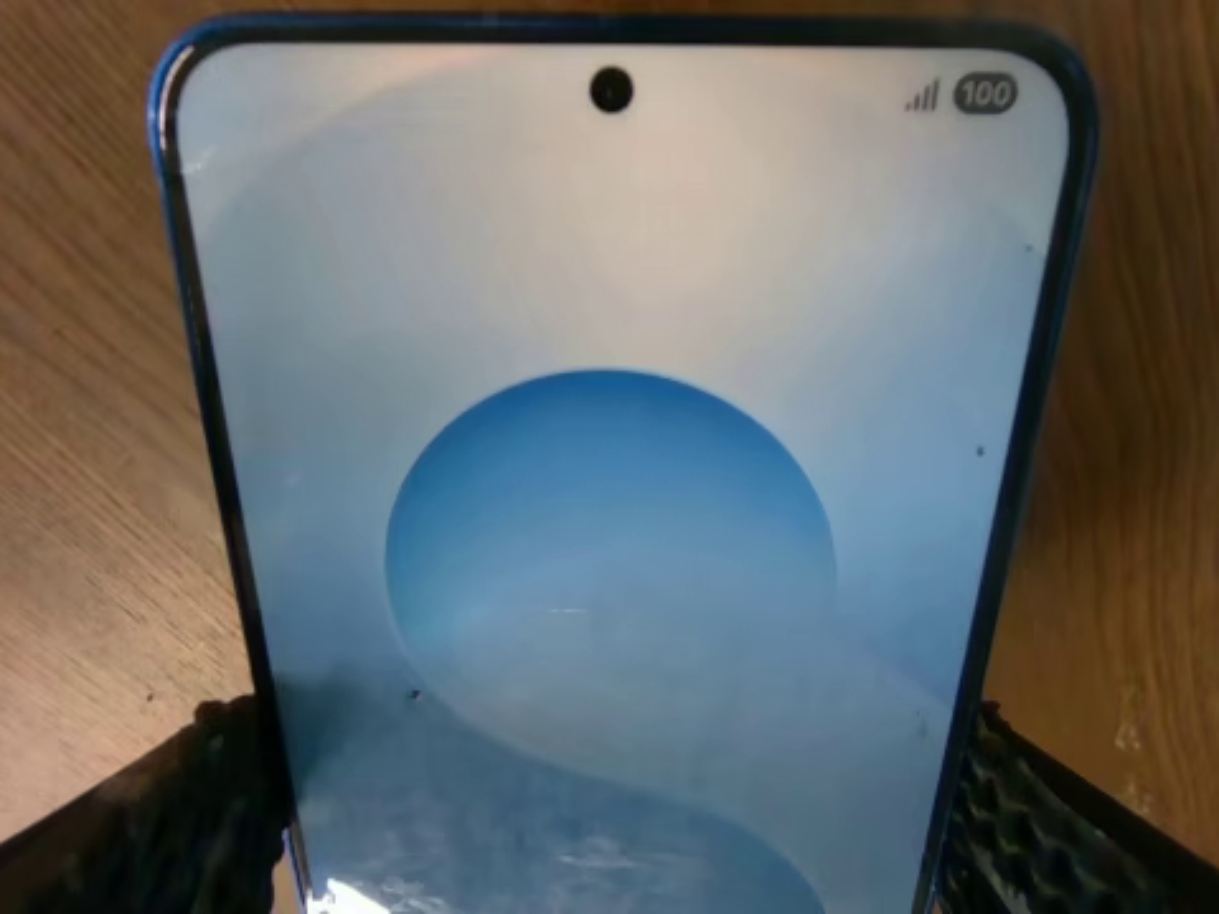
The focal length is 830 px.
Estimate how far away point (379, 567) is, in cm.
8.3
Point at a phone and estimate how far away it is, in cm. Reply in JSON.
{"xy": [623, 267], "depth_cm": 7.2}
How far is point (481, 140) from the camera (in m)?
0.068
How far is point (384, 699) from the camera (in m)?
0.088
